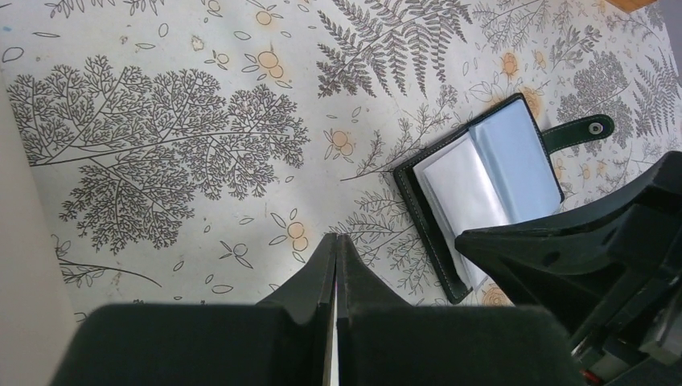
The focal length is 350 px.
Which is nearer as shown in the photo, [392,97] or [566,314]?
[566,314]

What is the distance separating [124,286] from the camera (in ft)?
0.50

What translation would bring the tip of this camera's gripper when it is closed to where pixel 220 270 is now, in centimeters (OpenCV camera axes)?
(-5.9, 1.8, 2.2)

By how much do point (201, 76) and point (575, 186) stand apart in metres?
0.33

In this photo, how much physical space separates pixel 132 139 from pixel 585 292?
0.21m

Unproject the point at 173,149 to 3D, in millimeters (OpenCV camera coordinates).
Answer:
(-82, -23, 166)

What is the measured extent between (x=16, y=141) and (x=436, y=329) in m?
0.17

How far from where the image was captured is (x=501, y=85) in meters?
0.28

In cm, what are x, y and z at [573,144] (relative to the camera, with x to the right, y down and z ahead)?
(20.2, -4.6, 29.9)

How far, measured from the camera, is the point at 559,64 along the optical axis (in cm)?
32.7

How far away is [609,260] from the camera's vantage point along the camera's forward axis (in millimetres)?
109

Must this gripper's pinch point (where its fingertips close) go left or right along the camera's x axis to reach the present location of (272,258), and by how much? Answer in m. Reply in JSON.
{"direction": "left", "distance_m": 0.035}

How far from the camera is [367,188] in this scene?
215 millimetres

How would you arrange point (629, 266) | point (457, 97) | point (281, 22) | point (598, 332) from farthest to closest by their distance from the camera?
point (457, 97) > point (281, 22) > point (598, 332) > point (629, 266)

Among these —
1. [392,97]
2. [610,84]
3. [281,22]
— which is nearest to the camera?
[281,22]

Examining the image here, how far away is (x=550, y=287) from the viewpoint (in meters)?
0.17

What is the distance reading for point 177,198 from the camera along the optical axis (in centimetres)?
16.5

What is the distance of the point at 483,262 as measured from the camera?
0.20 m

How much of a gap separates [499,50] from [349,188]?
19.0 cm

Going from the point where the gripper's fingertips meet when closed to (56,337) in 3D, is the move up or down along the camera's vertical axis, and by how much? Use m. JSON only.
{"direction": "down", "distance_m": 0.038}

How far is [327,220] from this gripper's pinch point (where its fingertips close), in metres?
0.05

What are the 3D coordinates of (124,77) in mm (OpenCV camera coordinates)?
(-101, -55, 159)

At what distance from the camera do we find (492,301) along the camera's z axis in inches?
10.17

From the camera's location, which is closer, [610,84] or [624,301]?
[624,301]

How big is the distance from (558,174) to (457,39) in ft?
0.51

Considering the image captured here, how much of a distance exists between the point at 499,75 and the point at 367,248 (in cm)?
18.8
